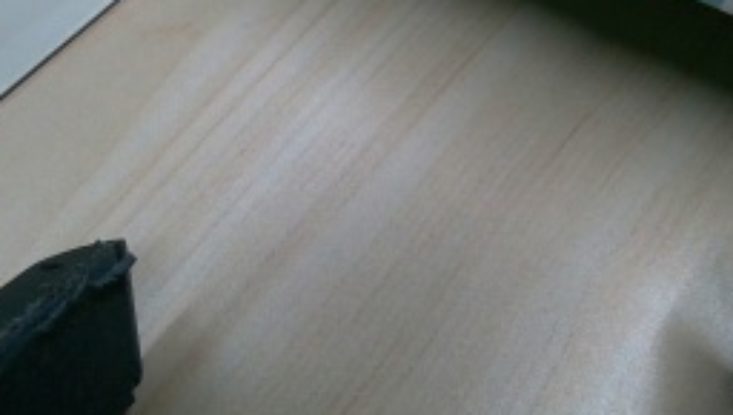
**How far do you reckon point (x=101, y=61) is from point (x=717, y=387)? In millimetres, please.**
about 126 mm

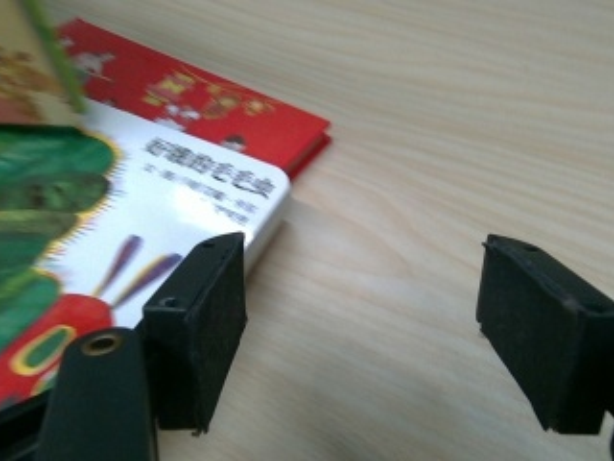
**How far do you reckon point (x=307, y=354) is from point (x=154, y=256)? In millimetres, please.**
about 54 mm

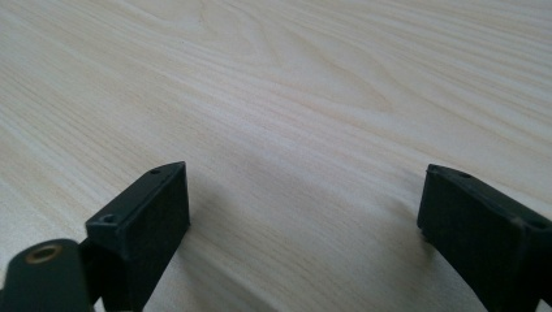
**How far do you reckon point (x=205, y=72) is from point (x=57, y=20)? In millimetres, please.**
about 97 mm

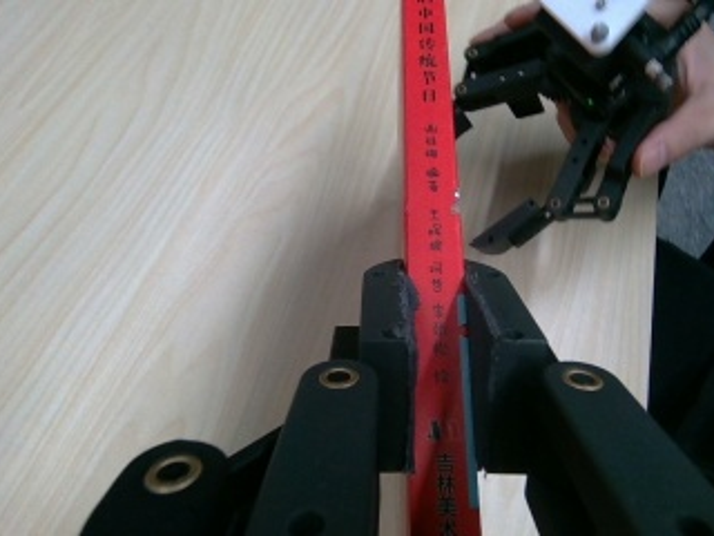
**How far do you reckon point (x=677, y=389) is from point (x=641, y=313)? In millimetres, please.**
about 115 mm

